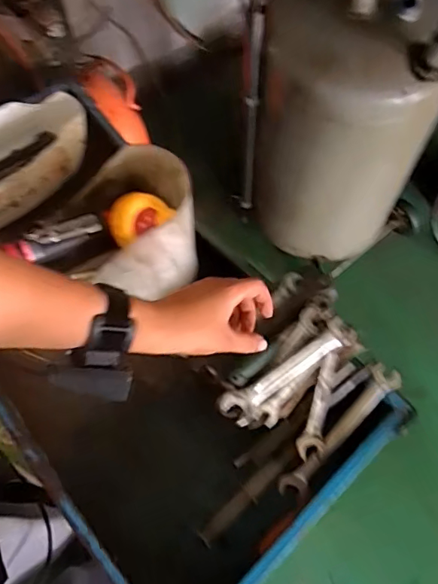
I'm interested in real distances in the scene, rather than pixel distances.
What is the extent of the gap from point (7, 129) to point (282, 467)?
23.99 inches

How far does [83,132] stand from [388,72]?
1.658 ft

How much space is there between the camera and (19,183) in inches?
26.05

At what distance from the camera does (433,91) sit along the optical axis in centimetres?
78.8

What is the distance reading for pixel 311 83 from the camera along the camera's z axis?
2.717 ft

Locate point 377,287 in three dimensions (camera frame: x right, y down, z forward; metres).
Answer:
(0.489, -0.016, 1.514)

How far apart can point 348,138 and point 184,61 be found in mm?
895

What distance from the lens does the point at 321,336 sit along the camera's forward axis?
57.1 centimetres

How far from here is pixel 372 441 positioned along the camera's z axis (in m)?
0.55

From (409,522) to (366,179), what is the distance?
89.5 centimetres

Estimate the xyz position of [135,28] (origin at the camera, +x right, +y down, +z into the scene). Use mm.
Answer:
(-253, -800, 1449)

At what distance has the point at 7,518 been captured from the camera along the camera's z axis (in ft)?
1.69

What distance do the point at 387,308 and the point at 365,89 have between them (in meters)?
0.84

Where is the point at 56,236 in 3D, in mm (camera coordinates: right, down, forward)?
(-192, -66, 580)

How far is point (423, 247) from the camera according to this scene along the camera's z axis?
57.44 inches

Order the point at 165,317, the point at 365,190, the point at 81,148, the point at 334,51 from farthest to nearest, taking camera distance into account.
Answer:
the point at 365,190 → the point at 334,51 → the point at 81,148 → the point at 165,317

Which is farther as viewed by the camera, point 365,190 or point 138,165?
point 365,190

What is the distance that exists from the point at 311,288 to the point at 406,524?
0.99 meters

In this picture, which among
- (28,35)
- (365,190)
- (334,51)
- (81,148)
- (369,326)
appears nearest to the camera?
(81,148)

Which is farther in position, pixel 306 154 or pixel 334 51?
pixel 306 154

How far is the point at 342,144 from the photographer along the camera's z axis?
90.1 cm

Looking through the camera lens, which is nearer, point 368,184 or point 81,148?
point 81,148

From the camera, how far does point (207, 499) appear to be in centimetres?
60.5
